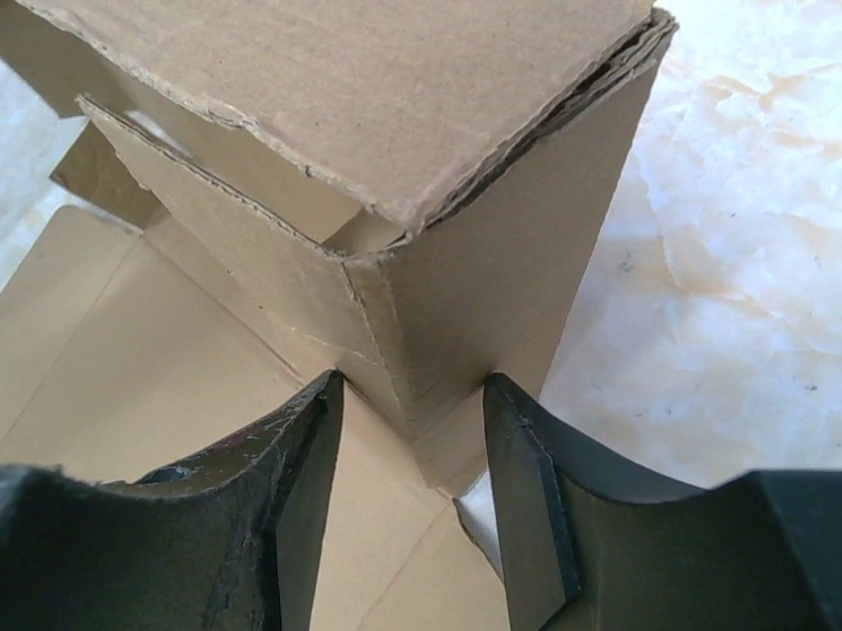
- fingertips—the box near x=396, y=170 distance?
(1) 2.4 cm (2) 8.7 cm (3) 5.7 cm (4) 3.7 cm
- (2) 8.7 cm
